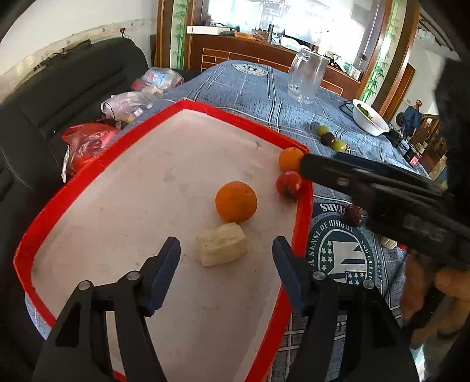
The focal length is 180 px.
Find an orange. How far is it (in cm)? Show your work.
Pixel: (235, 200)
Endpoints: (217, 211), (254, 192)
Span in pixels = sqrt((254 - 217)^2 + (211 - 192)^2) = 42 px
Actual span ≈ 3.6 cm
Distance from the camera = focal length * actual span / span in pixels = 180 * 3.6 / 42 = 15.4 cm
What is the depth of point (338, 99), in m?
0.527
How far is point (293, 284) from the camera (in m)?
0.075
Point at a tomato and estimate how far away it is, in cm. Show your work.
Pixel: (289, 181)
Endpoints: (286, 197), (292, 170)
Span in pixels = sqrt((292 - 286)^2 + (197 - 170)^2) = 28 px
Actual span ≈ 2.9 cm
Distance from the camera = focal length * actual span / span in pixels = 180 * 2.9 / 28 = 18.6 cm
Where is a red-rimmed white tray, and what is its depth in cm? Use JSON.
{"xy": [219, 325], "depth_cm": 10.8}
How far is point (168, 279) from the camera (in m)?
0.086
